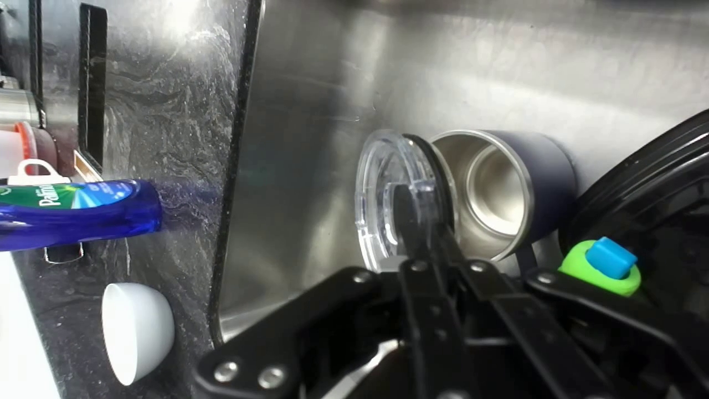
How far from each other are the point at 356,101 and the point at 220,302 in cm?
26.1

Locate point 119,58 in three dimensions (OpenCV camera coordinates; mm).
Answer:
(-319, -194, 553)

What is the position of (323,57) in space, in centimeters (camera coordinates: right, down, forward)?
(-3.0, -14.3, 40.5)

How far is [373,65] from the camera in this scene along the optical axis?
1.379ft

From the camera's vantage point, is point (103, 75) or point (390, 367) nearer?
point (390, 367)

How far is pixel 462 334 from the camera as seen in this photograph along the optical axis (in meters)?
0.089

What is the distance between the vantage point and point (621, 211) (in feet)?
0.816

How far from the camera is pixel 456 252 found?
0.141 metres

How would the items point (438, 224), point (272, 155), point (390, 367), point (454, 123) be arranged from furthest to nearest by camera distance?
point (272, 155)
point (454, 123)
point (438, 224)
point (390, 367)

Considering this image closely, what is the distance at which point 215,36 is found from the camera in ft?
1.225

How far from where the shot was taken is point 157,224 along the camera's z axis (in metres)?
0.498

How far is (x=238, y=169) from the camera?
1.280 ft

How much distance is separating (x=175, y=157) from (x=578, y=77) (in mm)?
400

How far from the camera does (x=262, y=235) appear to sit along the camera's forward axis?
0.446m

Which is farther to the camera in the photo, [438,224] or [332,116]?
[332,116]

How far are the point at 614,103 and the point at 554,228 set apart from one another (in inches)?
3.83

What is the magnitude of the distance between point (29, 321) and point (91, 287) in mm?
92

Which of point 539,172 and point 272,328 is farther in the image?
point 539,172

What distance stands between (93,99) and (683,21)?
31.18 inches

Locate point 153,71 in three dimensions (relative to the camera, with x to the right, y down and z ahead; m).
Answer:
(-0.236, -0.152, 0.477)

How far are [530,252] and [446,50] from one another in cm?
19.4

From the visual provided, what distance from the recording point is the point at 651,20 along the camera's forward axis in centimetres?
26.8

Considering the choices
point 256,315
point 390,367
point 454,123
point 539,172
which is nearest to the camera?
point 390,367
